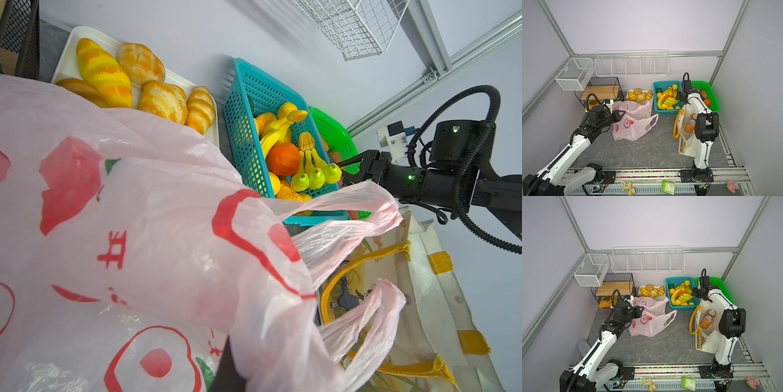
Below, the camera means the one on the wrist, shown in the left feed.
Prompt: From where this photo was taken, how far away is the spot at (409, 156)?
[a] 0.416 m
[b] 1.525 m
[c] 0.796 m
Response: a

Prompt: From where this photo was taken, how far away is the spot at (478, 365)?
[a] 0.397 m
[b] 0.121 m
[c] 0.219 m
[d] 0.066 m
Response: a

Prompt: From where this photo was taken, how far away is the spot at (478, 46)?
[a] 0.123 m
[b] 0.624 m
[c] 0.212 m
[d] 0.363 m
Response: b

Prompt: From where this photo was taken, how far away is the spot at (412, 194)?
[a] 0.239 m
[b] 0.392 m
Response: b

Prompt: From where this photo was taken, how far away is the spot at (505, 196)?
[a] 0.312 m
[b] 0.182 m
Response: a

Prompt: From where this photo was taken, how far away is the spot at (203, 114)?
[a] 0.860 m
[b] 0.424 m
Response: b

